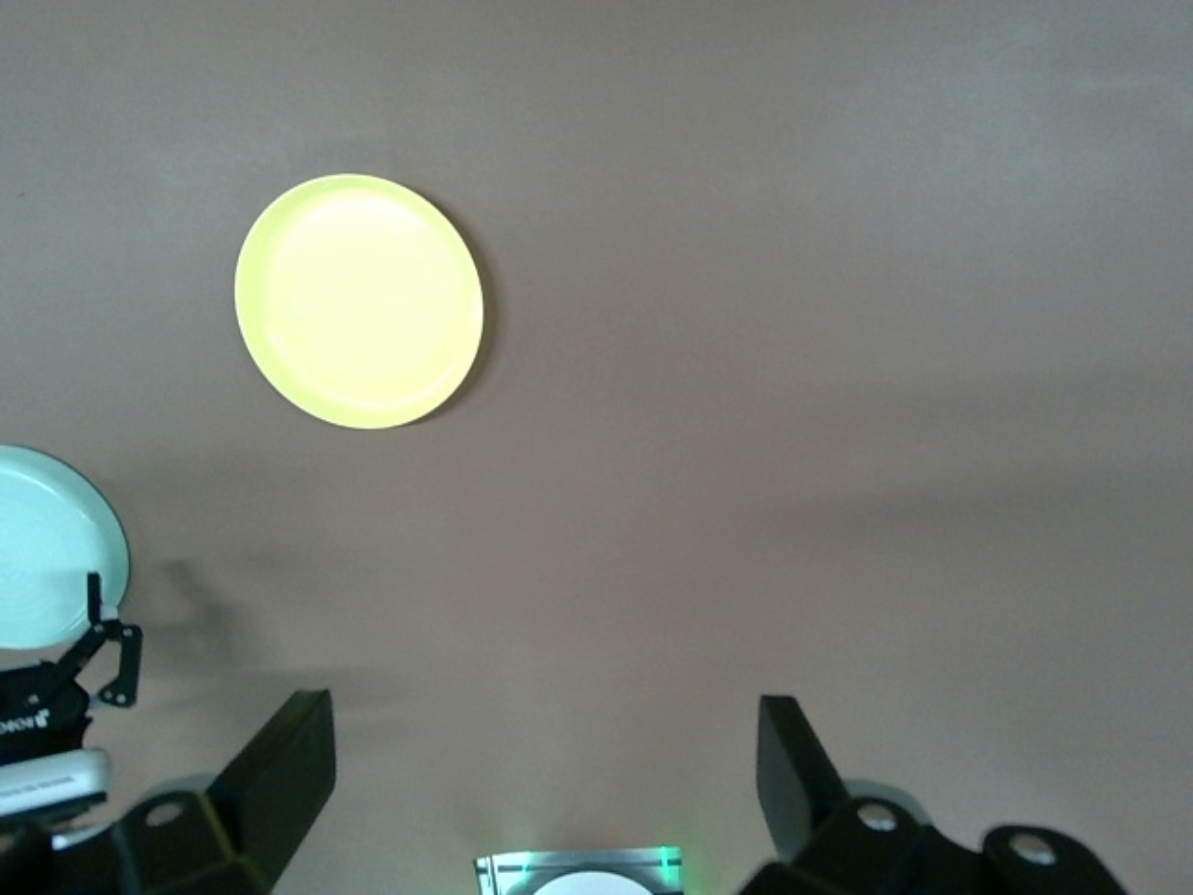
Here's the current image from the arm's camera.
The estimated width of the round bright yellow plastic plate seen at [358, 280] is 183 mm.
